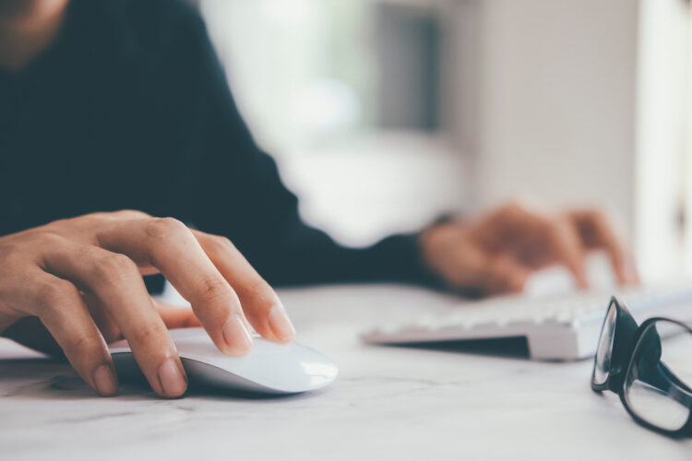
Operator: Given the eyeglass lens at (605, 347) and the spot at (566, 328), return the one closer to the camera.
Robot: The eyeglass lens at (605, 347).
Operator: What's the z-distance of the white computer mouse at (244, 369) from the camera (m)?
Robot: 0.360m.
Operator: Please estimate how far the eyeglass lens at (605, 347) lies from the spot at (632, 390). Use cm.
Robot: 2.7cm.
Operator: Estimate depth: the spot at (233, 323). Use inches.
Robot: 14.4in.
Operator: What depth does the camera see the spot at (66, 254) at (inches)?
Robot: 15.3in.
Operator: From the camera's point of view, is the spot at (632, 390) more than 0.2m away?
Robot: Yes.
